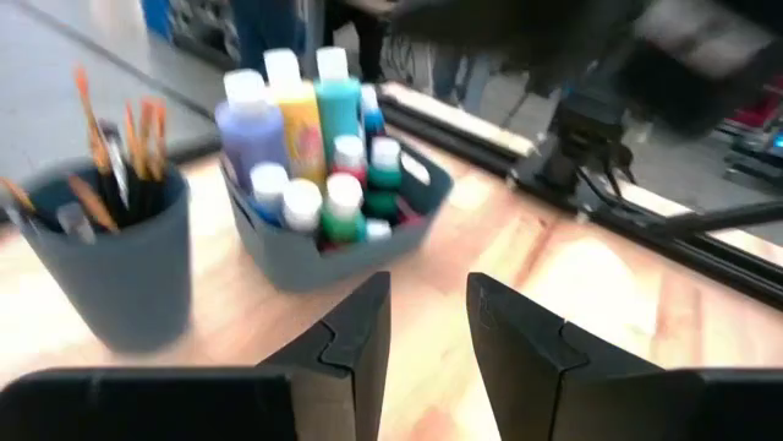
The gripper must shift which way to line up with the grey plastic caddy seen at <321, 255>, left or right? left
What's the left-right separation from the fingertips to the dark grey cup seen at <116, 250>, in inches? left 6.4
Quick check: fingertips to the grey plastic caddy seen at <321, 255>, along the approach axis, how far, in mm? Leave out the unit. 200
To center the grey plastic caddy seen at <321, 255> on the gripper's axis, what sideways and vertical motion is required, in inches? left 2.8, down 3.1
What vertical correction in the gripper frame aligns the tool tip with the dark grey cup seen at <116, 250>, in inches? down 1.2
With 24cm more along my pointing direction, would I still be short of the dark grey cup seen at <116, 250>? Nope
